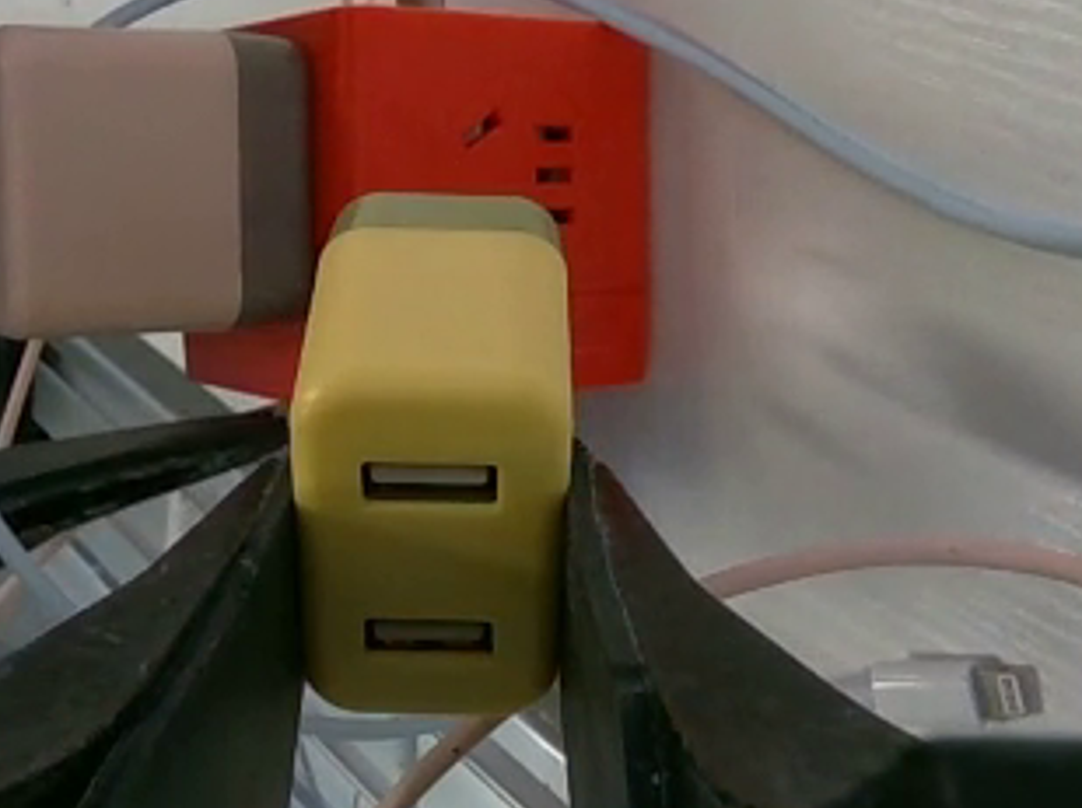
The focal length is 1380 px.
Prompt: Is the yellow USB plug near column 435, row 362 small enough across to fit a 0.05 m opening? (Y/N)
Response: Y

Prompt: I'd like the real length of the yellow USB plug near column 435, row 362, please.
Response: A ruler laid along the yellow USB plug near column 435, row 362 would read about 0.056 m.

Prompt: Tell me the distance from the viewpoint to the yellow USB plug near column 435, row 362.
Response: In this image, the depth of the yellow USB plug near column 435, row 362 is roughly 0.128 m.

